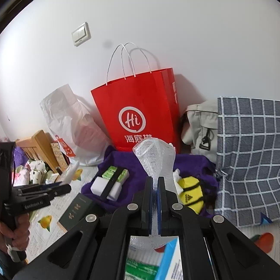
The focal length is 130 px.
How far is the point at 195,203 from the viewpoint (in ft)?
0.75

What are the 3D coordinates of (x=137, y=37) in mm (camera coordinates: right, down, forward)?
(-19, -336, 341)

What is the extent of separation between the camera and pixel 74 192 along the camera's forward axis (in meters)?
0.42

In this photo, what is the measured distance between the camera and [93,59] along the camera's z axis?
43.1 centimetres

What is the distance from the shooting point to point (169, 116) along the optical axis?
0.34 meters

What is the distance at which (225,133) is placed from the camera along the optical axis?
24.3cm

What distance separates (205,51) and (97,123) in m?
0.52

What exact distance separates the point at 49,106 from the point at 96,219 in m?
0.42

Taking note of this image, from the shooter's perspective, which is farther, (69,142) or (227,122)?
(69,142)

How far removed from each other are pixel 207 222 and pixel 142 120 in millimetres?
328

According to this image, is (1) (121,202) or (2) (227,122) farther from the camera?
(1) (121,202)

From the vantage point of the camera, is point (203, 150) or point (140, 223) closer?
point (140, 223)

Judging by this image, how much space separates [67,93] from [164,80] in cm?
30.5

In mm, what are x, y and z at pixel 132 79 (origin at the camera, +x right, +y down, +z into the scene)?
(-22, -154, 313)

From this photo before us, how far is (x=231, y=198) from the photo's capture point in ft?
0.74

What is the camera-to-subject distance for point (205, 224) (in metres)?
0.06

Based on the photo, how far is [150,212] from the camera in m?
0.07
